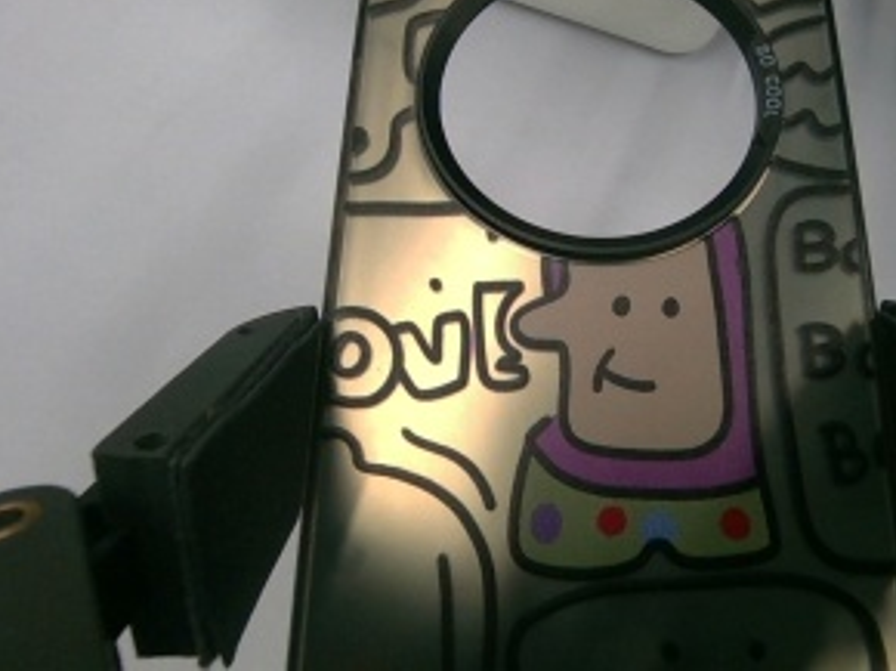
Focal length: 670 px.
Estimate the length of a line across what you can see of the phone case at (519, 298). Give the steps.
True size ≈ 7.2 cm
Endpoints: (327, 297), (868, 300)
Size in the image = √((868 − 327)² + (300 − 297)²) = 541 px
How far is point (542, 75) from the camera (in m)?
0.282
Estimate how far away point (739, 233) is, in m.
0.091
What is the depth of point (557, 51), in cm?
29.0
